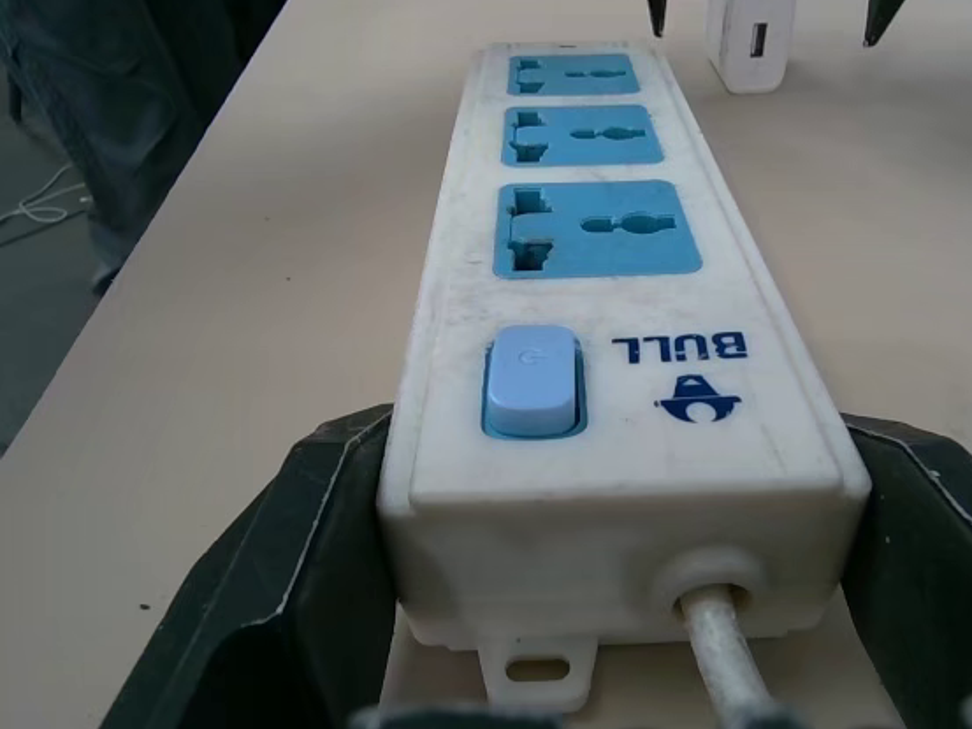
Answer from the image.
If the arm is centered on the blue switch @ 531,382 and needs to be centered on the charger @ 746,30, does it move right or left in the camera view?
Right
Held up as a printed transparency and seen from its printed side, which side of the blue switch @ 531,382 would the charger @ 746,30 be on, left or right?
Right
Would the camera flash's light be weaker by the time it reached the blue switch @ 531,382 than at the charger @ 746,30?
No
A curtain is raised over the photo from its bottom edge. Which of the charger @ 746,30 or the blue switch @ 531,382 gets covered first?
The blue switch
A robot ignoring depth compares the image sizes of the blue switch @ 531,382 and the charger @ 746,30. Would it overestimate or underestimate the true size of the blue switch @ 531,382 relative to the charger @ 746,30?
Overestimate
